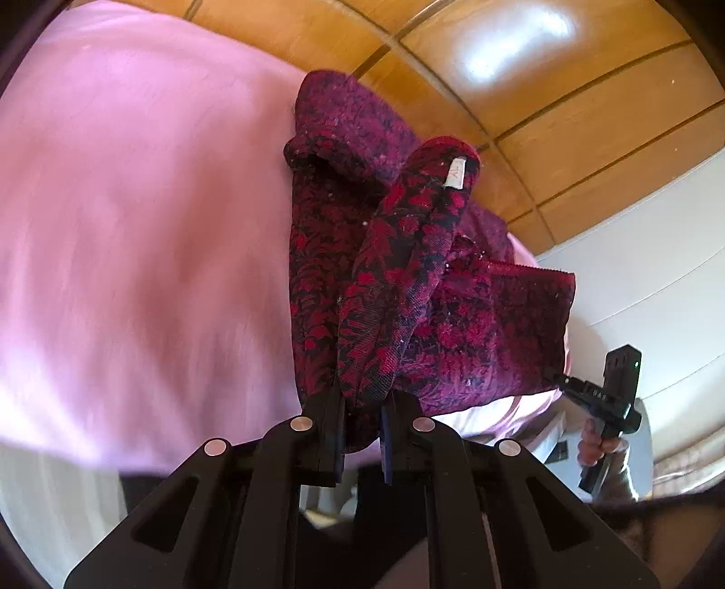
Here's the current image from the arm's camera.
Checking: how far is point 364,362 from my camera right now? The depth is 9.6 cm.
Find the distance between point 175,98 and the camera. 15.7 cm, roughly.
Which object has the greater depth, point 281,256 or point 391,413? Point 281,256 is farther.
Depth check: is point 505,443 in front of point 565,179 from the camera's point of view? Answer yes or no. yes
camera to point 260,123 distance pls Maybe 21.5 cm.
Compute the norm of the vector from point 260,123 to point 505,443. That's roughly 29.3 cm.
